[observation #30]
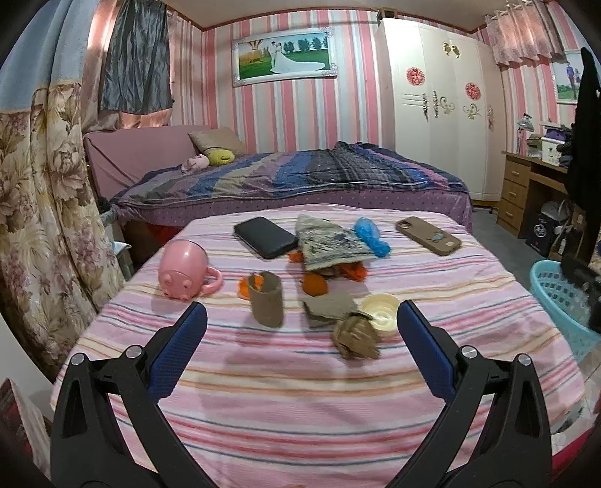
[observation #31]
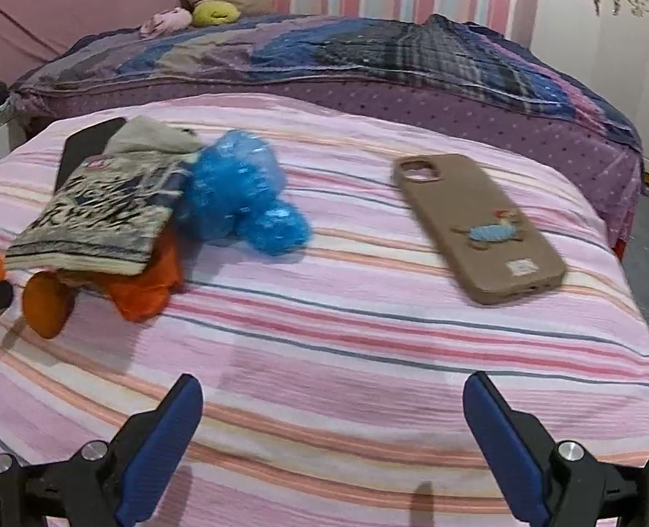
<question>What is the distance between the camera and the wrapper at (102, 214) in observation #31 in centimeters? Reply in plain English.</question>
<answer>The camera sees the wrapper at (102, 214) in observation #31 at a depth of 16.2 cm.</answer>
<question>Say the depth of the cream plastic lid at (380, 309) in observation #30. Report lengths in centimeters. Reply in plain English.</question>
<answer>The cream plastic lid at (380, 309) in observation #30 has a depth from the camera of 26.7 cm.</answer>
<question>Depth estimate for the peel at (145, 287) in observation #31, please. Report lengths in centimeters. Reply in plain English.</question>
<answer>Looking through the camera, the peel at (145, 287) in observation #31 is about 17.1 cm away.</answer>
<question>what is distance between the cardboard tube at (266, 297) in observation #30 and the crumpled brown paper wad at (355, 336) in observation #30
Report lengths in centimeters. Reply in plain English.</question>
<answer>distance from the cardboard tube at (266, 297) in observation #30 to the crumpled brown paper wad at (355, 336) in observation #30 is roughly 10.4 cm</answer>
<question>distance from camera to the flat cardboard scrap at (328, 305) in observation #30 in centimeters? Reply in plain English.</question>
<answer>From where the picture was taken, the flat cardboard scrap at (328, 305) in observation #30 is about 25.5 cm away.</answer>
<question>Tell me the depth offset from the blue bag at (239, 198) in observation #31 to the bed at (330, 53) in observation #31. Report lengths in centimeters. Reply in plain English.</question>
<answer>The offset in depth of the bed at (330, 53) in observation #31 relative to the blue bag at (239, 198) in observation #31 is 56.7 cm.</answer>
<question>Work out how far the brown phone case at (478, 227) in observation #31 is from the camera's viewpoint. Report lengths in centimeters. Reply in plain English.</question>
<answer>Seen from the camera, the brown phone case at (478, 227) in observation #31 lies at a depth of 21.8 cm.</answer>
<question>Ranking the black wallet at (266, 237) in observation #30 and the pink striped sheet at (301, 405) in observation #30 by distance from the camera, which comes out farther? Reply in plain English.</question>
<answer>In terms of distance to the camera, between the black wallet at (266, 237) in observation #30 and the pink striped sheet at (301, 405) in observation #30 the larger belongs to the black wallet.</answer>
